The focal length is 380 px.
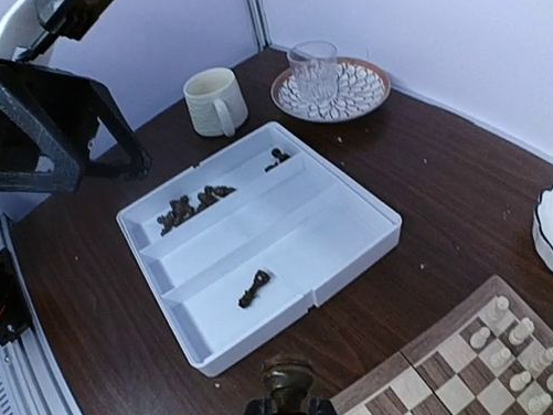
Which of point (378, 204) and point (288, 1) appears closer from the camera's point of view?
point (378, 204)

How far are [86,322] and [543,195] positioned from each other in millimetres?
615

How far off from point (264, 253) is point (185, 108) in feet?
1.324

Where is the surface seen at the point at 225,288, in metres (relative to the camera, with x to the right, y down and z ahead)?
(-0.061, 0.096, 0.437)

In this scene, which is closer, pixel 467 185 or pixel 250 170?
pixel 467 185

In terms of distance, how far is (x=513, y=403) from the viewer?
0.268m

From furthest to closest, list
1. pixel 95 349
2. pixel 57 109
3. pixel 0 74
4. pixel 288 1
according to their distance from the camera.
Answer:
pixel 288 1 → pixel 95 349 → pixel 57 109 → pixel 0 74

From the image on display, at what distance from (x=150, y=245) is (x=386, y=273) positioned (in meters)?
0.296

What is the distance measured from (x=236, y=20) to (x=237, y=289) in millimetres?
666

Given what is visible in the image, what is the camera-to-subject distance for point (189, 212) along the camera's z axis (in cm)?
52.1

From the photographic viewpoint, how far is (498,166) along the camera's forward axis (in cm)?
48.7

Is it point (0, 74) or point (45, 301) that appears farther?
point (45, 301)

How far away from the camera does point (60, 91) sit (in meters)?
0.198

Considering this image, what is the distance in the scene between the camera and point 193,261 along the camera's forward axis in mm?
472

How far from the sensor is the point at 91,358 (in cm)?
40.5

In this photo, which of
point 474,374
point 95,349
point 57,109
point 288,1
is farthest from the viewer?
point 288,1

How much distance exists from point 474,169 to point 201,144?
445 millimetres

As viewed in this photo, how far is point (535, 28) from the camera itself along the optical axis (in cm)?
39.6

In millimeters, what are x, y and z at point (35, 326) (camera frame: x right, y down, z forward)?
(-351, 170, 448)

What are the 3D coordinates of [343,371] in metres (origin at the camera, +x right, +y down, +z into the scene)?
(0.068, 0.166, 0.352)

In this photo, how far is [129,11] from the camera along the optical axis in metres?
0.629

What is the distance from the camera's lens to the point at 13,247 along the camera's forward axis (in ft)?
1.849

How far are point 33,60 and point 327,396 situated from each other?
37.5 cm
